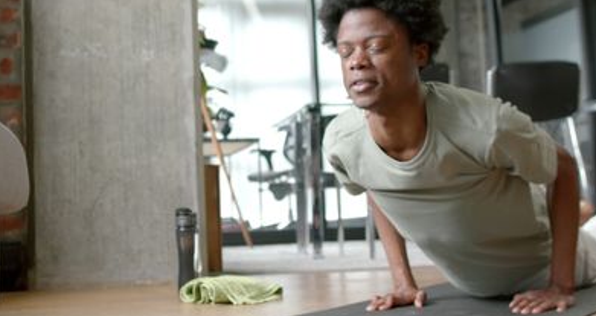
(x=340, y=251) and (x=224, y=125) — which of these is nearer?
(x=340, y=251)

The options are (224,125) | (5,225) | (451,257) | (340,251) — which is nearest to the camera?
(451,257)

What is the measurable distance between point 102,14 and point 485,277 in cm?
178

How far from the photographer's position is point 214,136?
4.48 m

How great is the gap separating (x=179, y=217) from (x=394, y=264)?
919 millimetres

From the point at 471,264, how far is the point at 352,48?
71 centimetres

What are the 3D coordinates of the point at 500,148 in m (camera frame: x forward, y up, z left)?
(1.86, 0.02, -0.45)

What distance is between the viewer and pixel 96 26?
10.2 ft

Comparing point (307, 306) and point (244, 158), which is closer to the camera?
point (307, 306)

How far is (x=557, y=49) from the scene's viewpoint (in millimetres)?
7446

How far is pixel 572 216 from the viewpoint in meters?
2.05

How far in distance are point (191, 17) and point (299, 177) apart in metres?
1.86

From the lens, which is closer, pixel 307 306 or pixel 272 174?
pixel 307 306

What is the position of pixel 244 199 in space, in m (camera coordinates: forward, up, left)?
(6.28, -0.32, 0.41)

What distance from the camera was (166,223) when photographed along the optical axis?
3.10m

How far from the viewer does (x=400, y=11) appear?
187 centimetres

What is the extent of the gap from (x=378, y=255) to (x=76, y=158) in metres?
2.05

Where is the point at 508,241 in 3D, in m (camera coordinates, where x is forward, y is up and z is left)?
(2.16, -0.22, -0.54)

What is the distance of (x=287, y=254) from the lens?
4.92 metres

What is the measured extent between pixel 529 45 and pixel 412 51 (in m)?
5.77

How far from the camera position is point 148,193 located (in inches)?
122

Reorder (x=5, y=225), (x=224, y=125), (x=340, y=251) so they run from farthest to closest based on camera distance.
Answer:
(x=224, y=125), (x=340, y=251), (x=5, y=225)

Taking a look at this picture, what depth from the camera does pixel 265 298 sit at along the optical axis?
2492mm
